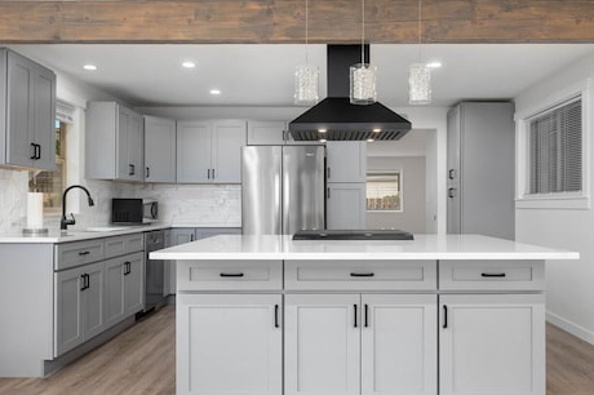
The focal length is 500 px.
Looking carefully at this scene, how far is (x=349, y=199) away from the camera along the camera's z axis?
19.0 ft

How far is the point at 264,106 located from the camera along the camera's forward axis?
612 cm

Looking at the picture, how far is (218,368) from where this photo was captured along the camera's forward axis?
2.56 meters

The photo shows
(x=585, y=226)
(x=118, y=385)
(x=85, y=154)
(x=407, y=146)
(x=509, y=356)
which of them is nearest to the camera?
(x=509, y=356)

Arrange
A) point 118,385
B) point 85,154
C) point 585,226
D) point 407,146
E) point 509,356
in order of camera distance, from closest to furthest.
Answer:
point 509,356 < point 118,385 < point 585,226 < point 85,154 < point 407,146

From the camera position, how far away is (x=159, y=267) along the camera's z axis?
5501 mm

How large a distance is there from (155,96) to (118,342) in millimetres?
2733

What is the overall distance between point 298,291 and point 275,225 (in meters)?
2.94

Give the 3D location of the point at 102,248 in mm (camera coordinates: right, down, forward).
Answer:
(-1551, 410, 4107)

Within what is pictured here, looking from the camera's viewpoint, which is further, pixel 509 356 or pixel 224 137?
pixel 224 137

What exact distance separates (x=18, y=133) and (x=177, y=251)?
6.11ft

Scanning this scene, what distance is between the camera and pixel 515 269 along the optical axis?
2481 millimetres

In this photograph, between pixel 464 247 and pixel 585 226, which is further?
pixel 585 226

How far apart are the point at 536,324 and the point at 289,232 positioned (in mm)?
3246

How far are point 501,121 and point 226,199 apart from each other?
3374 mm

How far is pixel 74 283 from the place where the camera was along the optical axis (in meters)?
3.62

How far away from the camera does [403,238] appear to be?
3033mm

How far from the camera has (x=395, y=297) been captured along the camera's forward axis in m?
2.53

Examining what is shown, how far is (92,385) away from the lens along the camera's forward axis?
3.21 metres

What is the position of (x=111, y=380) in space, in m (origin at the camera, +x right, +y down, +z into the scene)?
(-1.19, 1.18, 3.30)

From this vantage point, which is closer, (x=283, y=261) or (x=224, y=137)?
(x=283, y=261)

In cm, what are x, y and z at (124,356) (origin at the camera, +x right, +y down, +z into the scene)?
(-128, 119, 381)

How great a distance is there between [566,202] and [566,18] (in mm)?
1936
